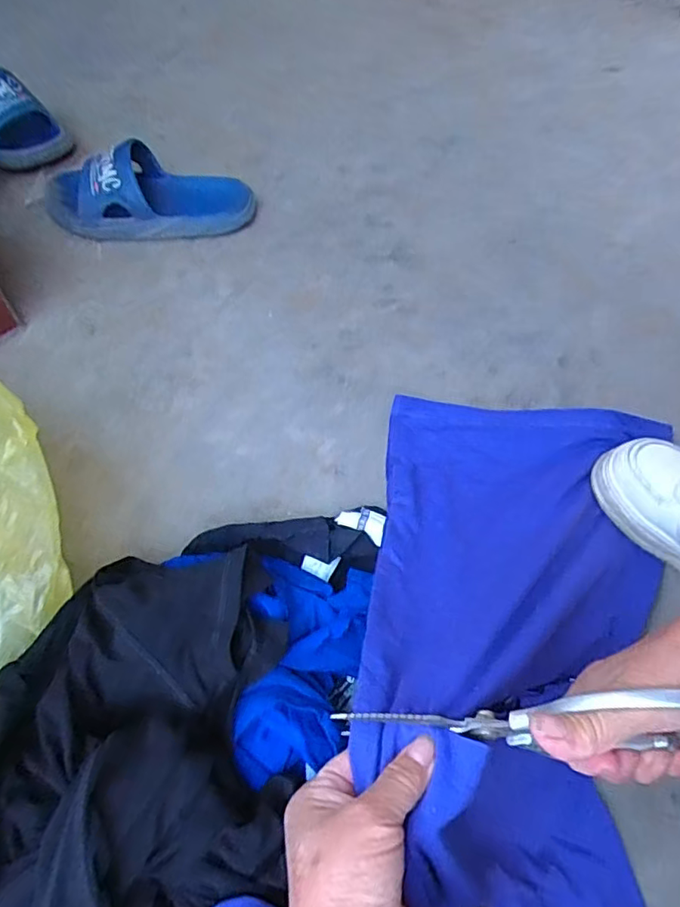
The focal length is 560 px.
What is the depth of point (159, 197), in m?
0.675
